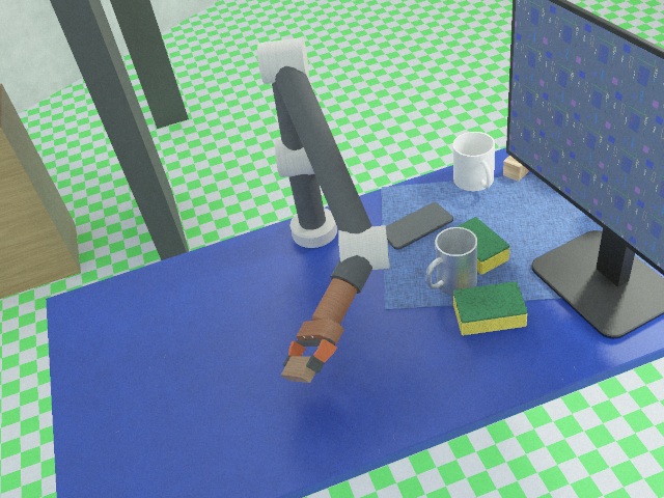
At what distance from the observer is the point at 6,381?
230.1cm

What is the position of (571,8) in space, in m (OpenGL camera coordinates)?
(0.354, 0.355, -1.054)

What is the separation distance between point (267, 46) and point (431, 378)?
0.629m

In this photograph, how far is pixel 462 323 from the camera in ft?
3.981

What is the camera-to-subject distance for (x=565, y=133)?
118.8 centimetres

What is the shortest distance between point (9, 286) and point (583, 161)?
211.2 centimetres

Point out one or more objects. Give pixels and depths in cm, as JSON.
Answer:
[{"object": "sponge", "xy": [490, 308], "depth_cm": 121.9}, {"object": "mug", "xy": [473, 167], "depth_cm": 145.8}, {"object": "phone", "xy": [417, 225], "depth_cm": 143.7}]

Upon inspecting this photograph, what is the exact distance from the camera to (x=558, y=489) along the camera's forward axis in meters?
1.801

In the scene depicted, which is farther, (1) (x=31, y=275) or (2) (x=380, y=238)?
(1) (x=31, y=275)

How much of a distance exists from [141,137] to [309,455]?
1.280 metres

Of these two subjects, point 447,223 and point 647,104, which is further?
point 447,223

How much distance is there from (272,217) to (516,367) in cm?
164.7

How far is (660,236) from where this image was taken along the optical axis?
1.082 metres

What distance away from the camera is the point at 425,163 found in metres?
2.812

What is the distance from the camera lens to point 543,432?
6.295 feet

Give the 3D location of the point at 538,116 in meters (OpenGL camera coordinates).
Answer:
(0.359, 0.230, -1.238)

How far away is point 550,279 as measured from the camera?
1286 mm

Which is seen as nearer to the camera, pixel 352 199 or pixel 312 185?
pixel 352 199
